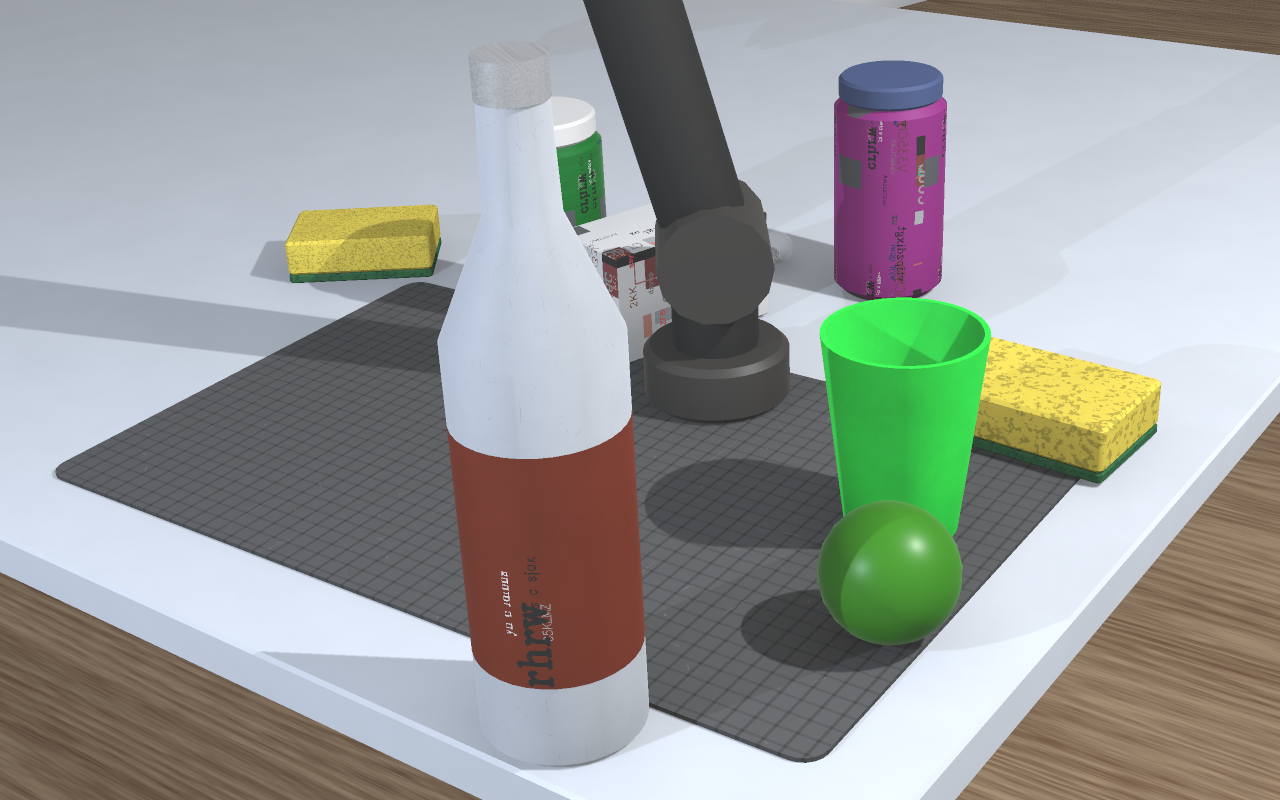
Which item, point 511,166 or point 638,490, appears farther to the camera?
point 638,490

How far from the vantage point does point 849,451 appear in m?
0.87

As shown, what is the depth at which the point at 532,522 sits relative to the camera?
691mm

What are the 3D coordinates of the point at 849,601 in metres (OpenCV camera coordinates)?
(0.094, 0.091, 0.783)

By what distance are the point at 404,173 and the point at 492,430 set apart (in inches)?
32.03

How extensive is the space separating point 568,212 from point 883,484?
0.34m

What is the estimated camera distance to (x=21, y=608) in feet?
6.67

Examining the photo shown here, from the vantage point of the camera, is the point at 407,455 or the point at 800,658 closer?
the point at 800,658

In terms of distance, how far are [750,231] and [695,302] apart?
53 millimetres

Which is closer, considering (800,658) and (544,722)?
(544,722)

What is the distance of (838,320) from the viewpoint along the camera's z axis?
34.81 inches

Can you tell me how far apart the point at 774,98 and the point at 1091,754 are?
70.8cm

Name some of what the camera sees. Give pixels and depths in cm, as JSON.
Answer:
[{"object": "bottle", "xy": [541, 446], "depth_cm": 67.5}, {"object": "ball", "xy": [889, 573], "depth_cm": 77.3}]

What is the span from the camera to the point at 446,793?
5.565ft

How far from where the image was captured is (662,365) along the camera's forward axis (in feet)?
3.34

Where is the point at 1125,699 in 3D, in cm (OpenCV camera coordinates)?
(49.6, 30.6, 177.5)

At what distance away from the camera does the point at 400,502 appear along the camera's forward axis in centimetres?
95.5

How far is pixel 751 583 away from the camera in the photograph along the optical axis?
865mm
